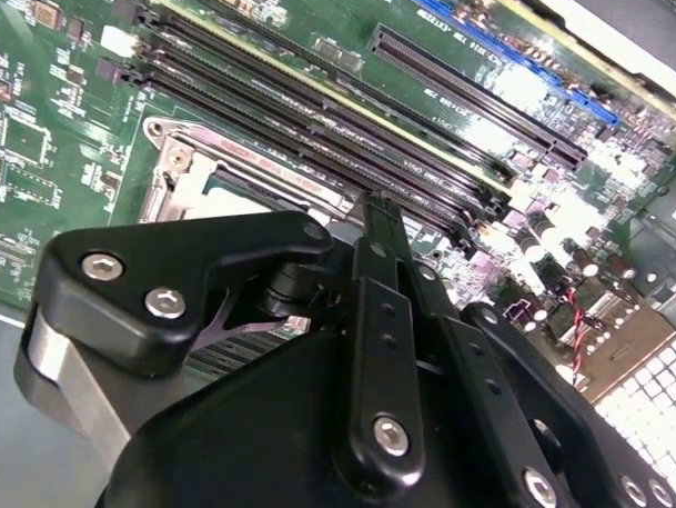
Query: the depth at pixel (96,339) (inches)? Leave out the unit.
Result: 2.7
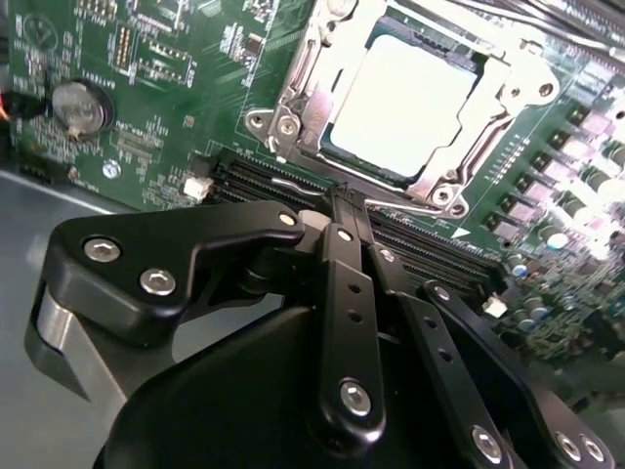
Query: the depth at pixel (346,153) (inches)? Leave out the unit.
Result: 6.1
